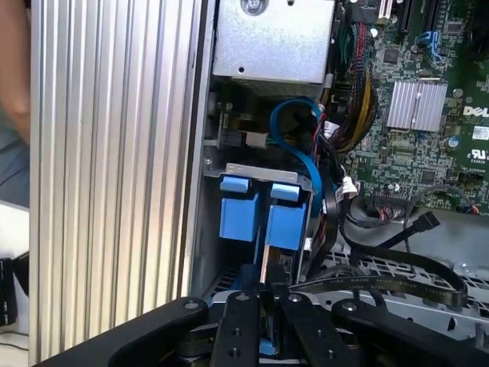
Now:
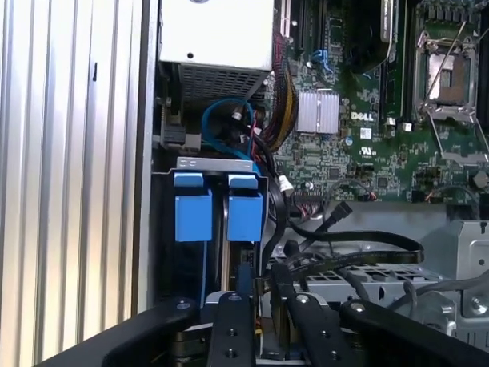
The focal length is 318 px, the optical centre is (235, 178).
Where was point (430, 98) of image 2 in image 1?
out of view
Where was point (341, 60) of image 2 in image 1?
[460, 41]
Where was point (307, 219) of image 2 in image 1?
[386, 222]
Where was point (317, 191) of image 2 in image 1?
[403, 195]
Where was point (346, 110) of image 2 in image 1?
[456, 104]
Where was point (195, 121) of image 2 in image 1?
[266, 118]
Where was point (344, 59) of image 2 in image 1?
[465, 40]
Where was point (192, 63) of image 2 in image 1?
[243, 77]
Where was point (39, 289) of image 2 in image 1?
[142, 242]
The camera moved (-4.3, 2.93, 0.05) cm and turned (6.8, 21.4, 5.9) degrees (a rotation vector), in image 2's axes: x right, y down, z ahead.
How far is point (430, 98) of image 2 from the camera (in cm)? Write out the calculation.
Same point in image 1: out of view, so can't triangulate
Depth by eye ≈ 35.0 cm
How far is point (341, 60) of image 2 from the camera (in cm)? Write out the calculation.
Same point in image 1: (460, 41)
Lens distortion: small
Corrected for the turn = (460, 41) rotated by (-6.8, -21.4, -5.9) degrees = (299, 88)
Parallax in x = 299 - 341 = -42 px
Pixels from centre = 299 - 235 = 64 px
Depth = (focal length * move right - pixels from centre * move ahead) / parallax = (318 * (-4.3) - 64 * 0.05) / (-42) = (-1367.4 - 3.2) / (-42) = -1370.6 / (-42) = 32.6 cm
